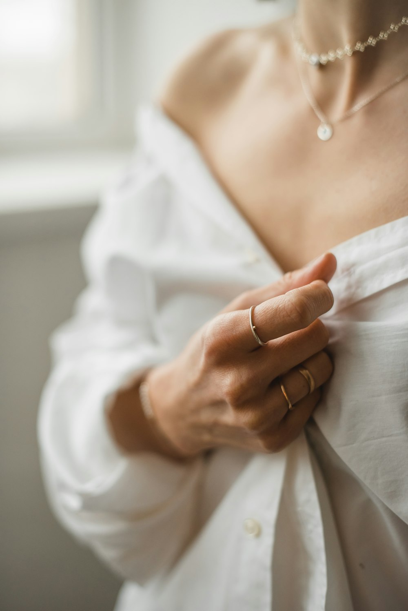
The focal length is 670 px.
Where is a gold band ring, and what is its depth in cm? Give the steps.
Position in the image: (254, 327)
Edges: (249, 308), (260, 345)
Size in pixels = √((260 - 249)² + (345 - 308)²) = 39 px
Real size ≈ 1.9 cm
Depth = focal length × real size / size in pixels = 670 × 1.9 / 39 = 32.6 cm
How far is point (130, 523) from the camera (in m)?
0.438
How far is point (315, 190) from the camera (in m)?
0.378
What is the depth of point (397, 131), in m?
0.355
